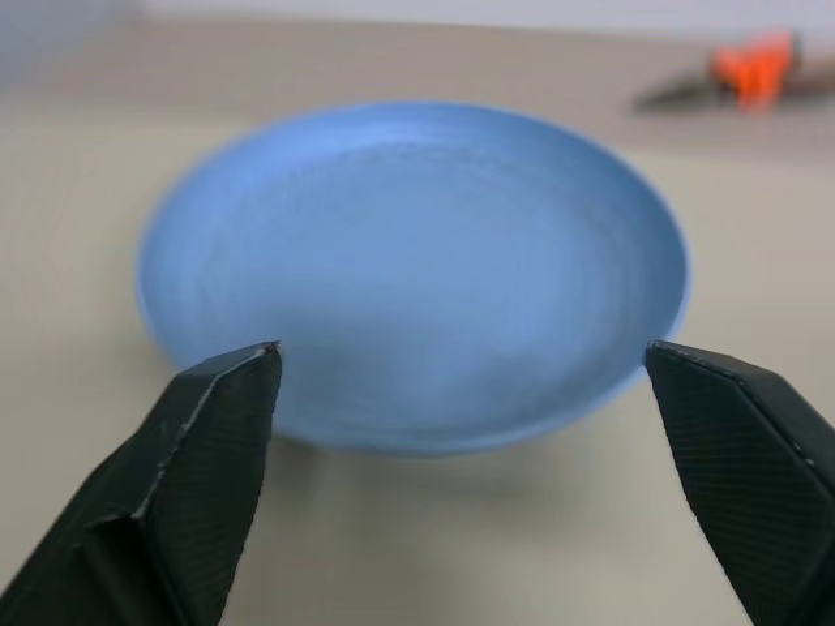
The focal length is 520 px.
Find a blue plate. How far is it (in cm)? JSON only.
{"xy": [414, 266], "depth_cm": 20.2}
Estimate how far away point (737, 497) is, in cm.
7.2
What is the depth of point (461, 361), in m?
0.17
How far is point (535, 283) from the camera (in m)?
0.20
